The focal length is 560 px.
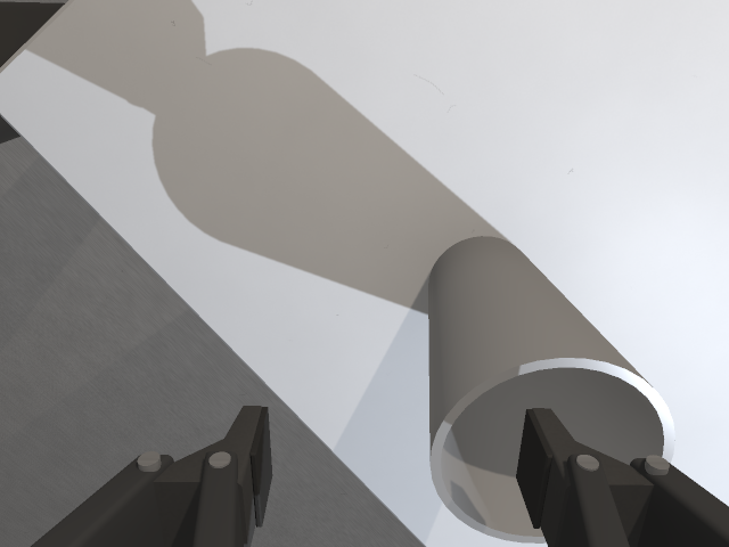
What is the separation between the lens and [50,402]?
44.26 inches

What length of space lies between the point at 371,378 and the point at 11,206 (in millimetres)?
912

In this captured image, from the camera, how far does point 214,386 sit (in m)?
1.105

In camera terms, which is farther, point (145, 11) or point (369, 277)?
point (369, 277)

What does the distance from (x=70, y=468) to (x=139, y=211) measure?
1179 millimetres

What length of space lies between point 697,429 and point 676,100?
0.176m

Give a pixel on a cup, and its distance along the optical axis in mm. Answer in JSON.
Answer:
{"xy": [506, 340], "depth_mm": 160}

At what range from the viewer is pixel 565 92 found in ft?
0.736

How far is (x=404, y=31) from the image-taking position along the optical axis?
8.47 inches

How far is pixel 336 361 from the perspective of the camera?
280 mm

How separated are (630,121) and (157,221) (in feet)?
0.675

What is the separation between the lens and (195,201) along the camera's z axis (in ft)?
0.803

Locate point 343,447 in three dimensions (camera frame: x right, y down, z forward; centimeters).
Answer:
(-1.1, 9.4, 30.4)

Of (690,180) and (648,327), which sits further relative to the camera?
(648,327)

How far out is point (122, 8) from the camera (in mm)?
212

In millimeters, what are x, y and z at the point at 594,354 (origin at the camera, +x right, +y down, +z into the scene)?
(61, 22, 148)

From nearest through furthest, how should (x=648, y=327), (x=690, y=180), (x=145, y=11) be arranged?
(x=145, y=11)
(x=690, y=180)
(x=648, y=327)

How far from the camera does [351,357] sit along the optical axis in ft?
0.915
